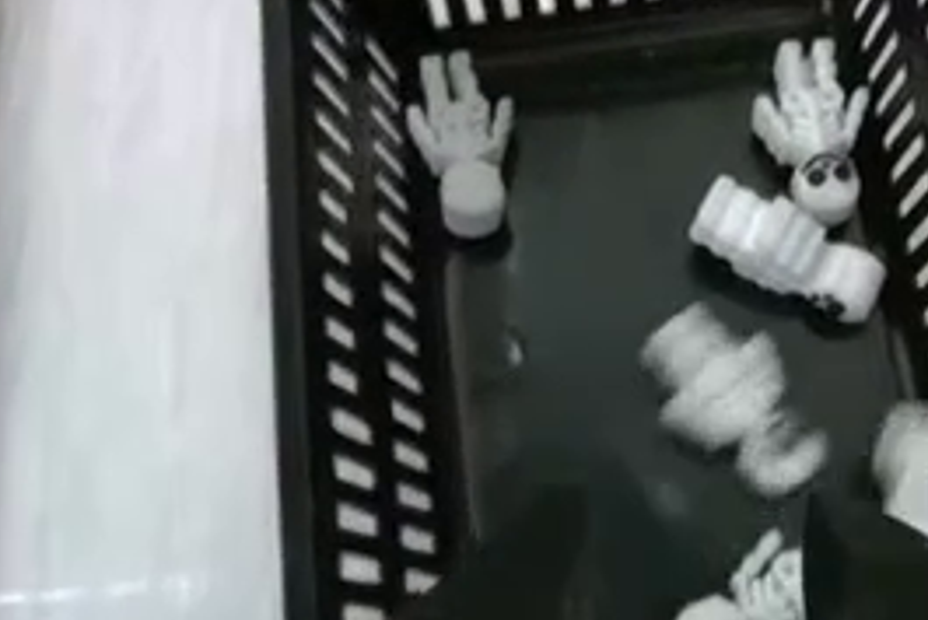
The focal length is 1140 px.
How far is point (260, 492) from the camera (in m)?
0.21
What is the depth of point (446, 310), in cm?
20.8
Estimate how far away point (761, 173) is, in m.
0.21
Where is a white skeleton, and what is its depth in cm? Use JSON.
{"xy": [460, 131], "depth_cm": 21.2}
